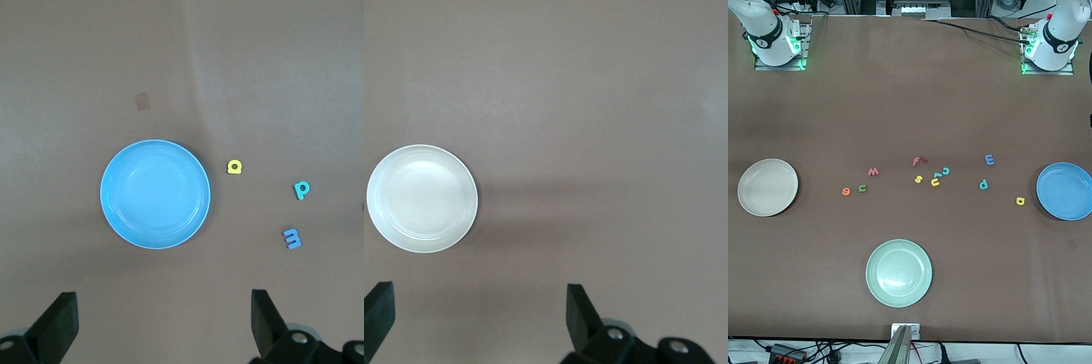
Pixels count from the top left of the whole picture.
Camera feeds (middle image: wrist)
the beige plate @ (421, 200) lateral displacement relative to the gripper	left by 13 cm
jaw tips to the beige plate @ (421, 200) forward along the approach axis	38 cm
